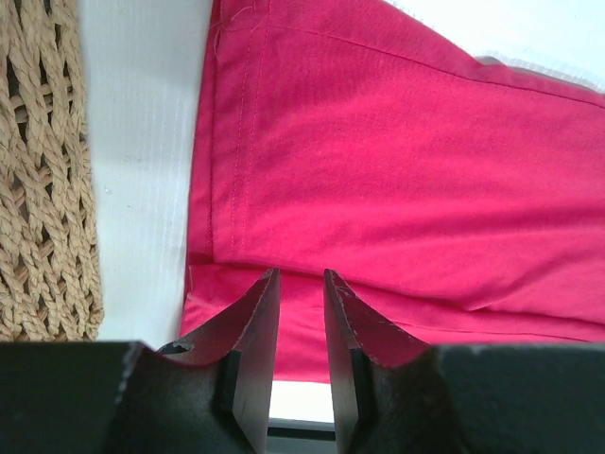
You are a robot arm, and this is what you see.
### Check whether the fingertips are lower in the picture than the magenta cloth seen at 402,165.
yes

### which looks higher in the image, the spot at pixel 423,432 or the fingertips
the fingertips

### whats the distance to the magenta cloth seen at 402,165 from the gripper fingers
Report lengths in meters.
0.095 meters

